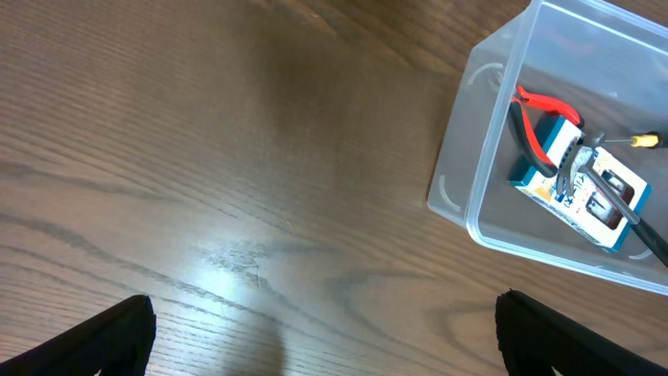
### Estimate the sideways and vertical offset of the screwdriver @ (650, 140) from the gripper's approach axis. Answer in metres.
0.315 metres to the right, 0.033 metres down

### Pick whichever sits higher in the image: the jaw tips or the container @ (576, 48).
The container @ (576, 48)

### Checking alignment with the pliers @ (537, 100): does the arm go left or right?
Right

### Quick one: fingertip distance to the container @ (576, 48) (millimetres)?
322 millimetres

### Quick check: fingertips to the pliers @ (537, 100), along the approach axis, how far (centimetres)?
25.9 centimetres

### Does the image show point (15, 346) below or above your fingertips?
Below

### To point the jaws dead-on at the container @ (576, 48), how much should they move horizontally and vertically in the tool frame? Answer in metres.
0.206 metres to the right, 0.053 metres up

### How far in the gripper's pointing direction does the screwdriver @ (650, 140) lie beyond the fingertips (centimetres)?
25.4 centimetres

